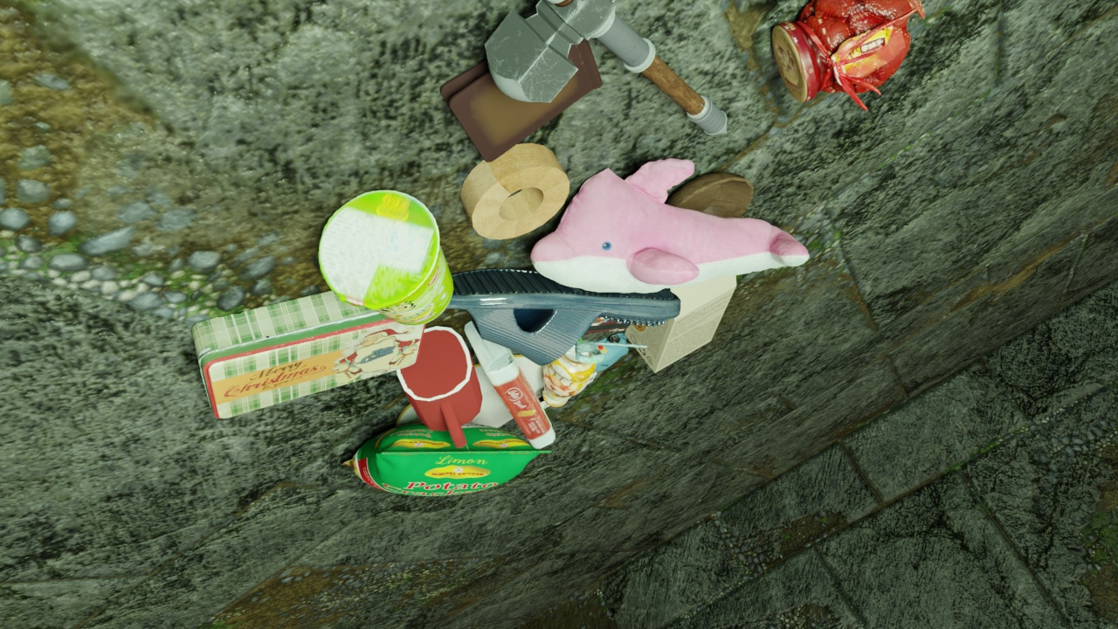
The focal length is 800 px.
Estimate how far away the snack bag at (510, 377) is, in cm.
96.4
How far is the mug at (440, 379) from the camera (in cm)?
88.1
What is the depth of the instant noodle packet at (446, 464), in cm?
99.1
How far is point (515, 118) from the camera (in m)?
0.606
